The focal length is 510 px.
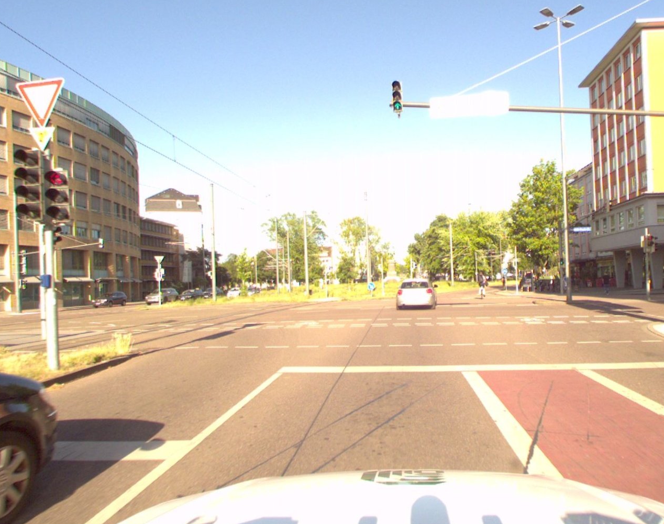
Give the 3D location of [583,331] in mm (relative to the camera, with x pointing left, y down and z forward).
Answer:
(-6530, 1780, 12346)

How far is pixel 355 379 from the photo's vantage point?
297 inches

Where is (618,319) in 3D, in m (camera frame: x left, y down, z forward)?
(-8.91, 1.75, 14.69)

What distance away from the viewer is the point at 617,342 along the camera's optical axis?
10302 mm

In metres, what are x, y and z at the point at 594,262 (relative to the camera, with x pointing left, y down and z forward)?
(-38.53, 0.00, 70.13)

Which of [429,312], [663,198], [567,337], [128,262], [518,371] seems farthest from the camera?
[128,262]

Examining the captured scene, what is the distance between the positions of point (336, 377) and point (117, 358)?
4.45 metres

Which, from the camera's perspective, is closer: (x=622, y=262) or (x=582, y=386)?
(x=582, y=386)

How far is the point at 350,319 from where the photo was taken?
18083 millimetres

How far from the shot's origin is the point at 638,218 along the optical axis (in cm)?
4190

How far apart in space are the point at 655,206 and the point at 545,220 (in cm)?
1298

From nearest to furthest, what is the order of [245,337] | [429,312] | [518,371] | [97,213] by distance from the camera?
[518,371], [245,337], [429,312], [97,213]

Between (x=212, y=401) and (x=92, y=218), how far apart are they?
68.6 metres

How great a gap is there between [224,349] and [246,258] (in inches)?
1737

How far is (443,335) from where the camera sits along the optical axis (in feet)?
41.4

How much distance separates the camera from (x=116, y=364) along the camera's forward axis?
32.1 feet

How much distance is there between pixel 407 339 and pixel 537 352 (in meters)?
3.60

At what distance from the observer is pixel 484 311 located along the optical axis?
19588mm

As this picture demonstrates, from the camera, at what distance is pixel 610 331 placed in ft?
39.7

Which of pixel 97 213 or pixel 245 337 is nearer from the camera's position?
pixel 245 337

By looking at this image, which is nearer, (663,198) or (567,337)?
(567,337)

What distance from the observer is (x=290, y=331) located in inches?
578

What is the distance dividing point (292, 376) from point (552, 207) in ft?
179
